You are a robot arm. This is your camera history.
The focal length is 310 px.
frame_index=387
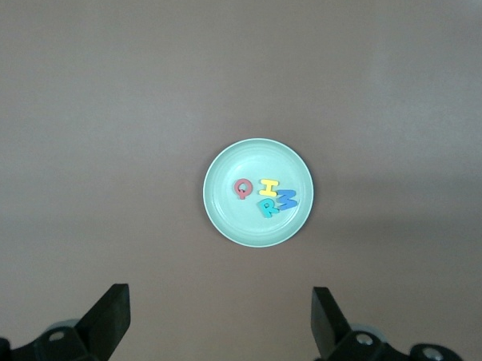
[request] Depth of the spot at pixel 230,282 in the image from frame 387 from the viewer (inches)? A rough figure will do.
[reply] approximately 24 inches
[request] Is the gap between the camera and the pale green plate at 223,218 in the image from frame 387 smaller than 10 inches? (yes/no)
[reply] no
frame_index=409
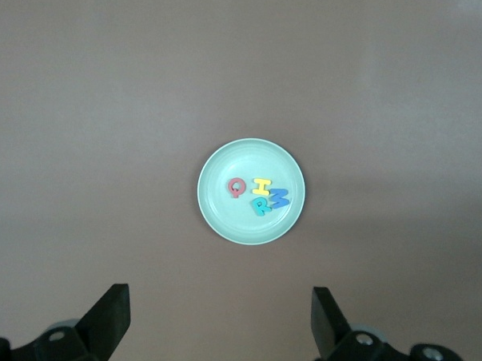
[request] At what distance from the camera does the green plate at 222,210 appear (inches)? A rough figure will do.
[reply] approximately 24 inches
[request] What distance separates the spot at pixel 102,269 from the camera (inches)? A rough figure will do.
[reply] approximately 25 inches
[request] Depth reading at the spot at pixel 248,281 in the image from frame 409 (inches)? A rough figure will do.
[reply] approximately 24 inches
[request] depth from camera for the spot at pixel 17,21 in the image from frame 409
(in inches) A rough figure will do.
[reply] approximately 23 inches
